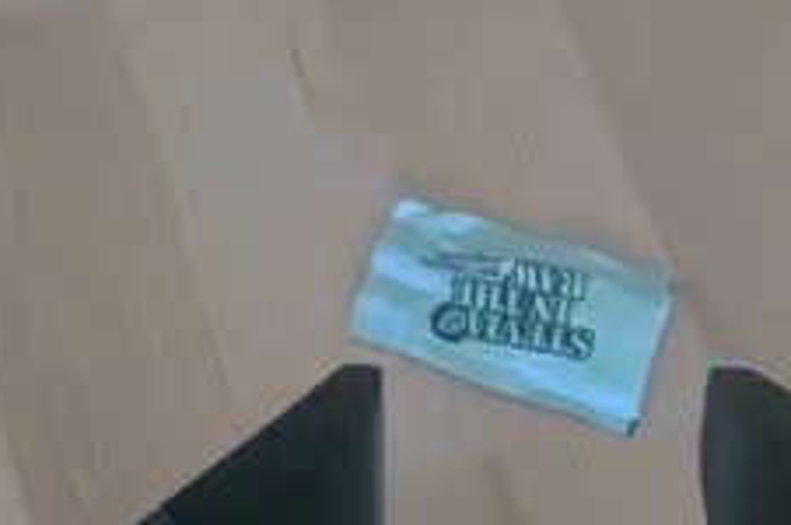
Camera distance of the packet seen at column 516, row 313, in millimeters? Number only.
234

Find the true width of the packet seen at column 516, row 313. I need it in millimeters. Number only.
33

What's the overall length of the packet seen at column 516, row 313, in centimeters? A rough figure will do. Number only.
6

